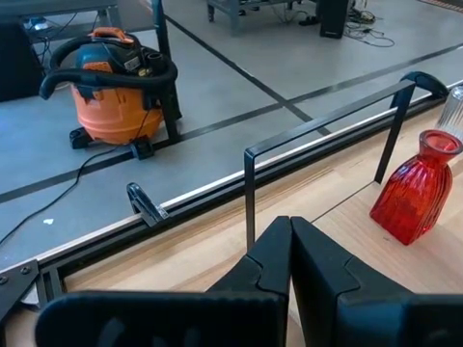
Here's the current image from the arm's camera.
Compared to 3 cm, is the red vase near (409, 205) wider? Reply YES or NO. YES.
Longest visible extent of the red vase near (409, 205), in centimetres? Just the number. 11.5
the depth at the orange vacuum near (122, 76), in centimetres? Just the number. 153.1
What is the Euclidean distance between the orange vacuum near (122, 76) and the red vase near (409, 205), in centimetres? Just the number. 157.4
